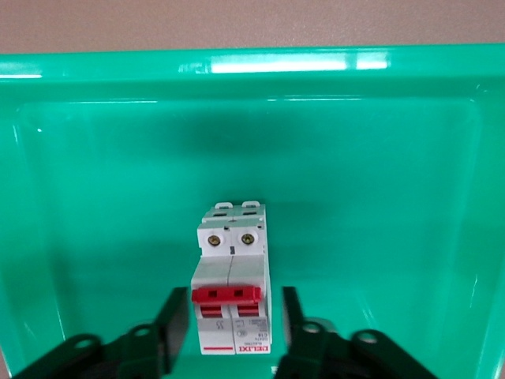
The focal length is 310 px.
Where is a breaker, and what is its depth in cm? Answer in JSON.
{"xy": [230, 260], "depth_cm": 15.8}
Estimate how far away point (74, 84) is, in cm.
16.0
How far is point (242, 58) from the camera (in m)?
0.147
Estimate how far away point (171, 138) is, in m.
0.190
